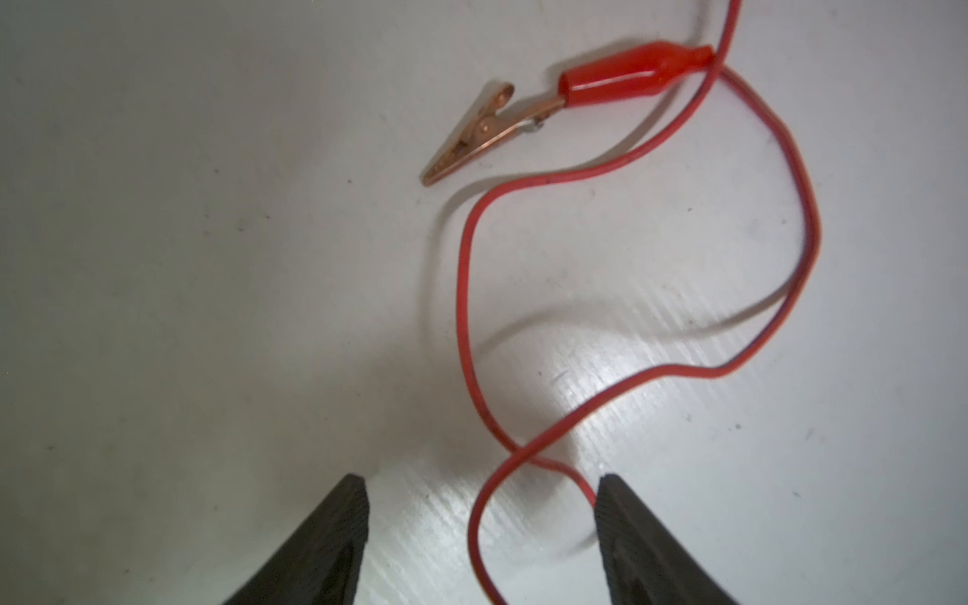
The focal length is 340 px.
- After a quarter turn to the left, which edge would the red-sleeved alligator clip at 637,72 be closer to, the top or bottom? Format: JSON
- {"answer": "top"}
- Which side of the frame should the arm head for if it wants to touch the red-sleeved alligator clip at 637,72: left or right? Format: JSON
- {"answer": "right"}
